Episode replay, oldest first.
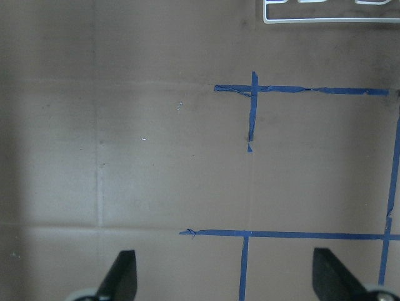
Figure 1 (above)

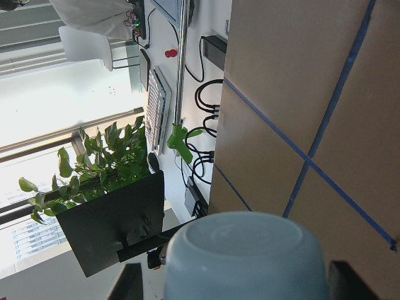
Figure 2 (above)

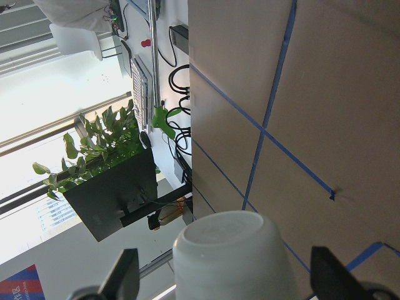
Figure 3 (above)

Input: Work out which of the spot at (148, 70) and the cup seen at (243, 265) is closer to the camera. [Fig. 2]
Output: The cup seen at (243, 265) is nearer the lens.
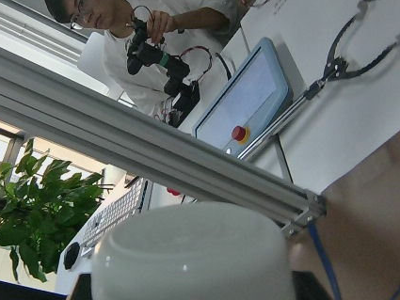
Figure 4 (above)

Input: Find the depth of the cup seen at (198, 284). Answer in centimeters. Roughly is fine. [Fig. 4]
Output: About 11 centimeters from the camera.
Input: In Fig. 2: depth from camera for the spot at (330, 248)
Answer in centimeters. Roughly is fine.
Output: 51 centimeters, roughly.
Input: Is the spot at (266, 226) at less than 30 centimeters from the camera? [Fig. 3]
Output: Yes.
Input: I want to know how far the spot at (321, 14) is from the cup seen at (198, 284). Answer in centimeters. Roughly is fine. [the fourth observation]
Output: Around 83 centimeters, point to point.
